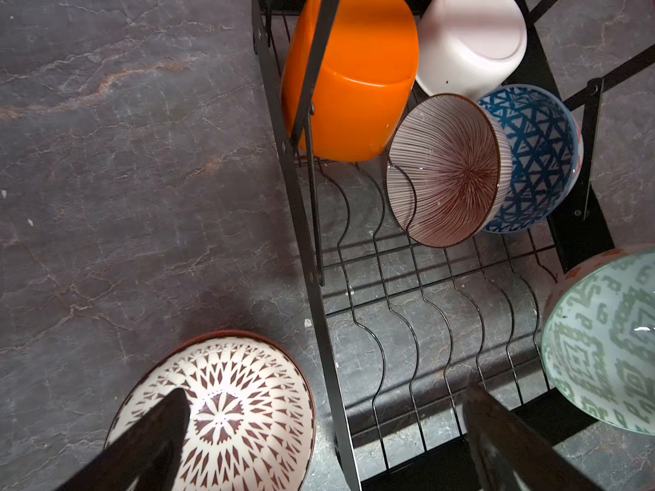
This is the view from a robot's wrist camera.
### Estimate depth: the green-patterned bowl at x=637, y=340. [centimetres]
20.0 centimetres

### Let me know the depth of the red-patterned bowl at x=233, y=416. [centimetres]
20.1 centimetres

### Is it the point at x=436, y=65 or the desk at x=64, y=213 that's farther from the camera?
The point at x=436, y=65

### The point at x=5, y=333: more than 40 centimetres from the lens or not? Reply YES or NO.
NO

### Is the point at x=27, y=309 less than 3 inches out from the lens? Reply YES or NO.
NO

